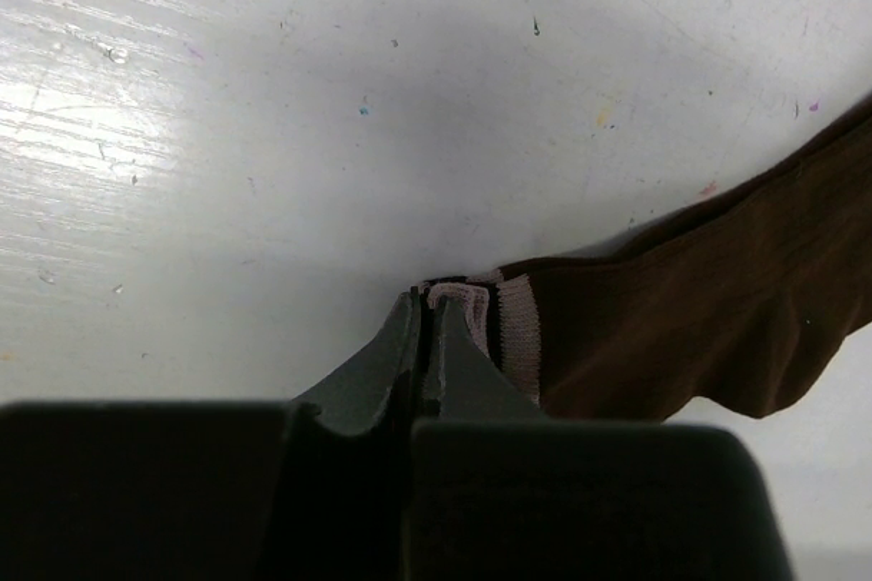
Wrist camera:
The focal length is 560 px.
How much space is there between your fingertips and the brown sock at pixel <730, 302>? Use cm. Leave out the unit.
10.8
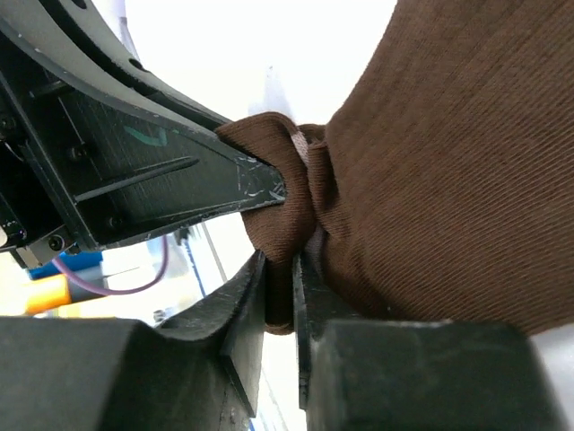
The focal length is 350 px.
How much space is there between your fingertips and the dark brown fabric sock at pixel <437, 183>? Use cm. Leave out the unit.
7.8
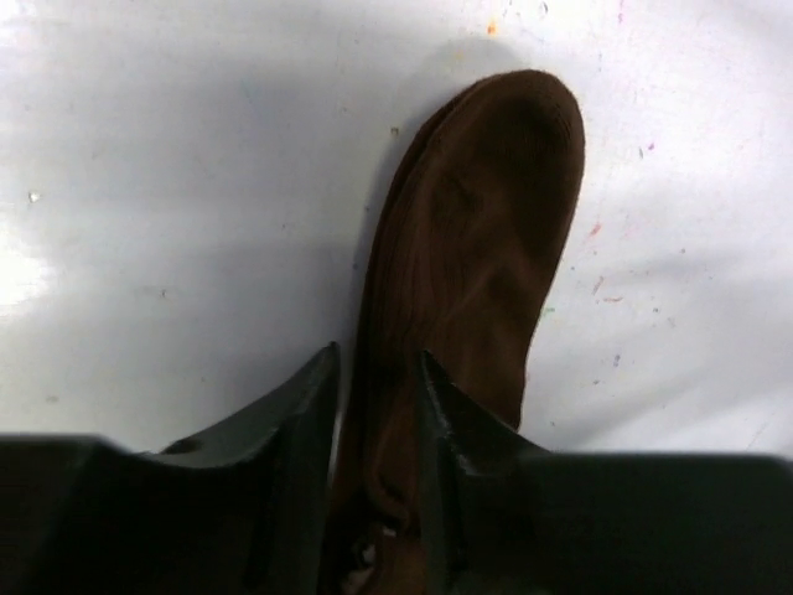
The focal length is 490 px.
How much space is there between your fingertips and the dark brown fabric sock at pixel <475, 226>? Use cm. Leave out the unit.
5.5
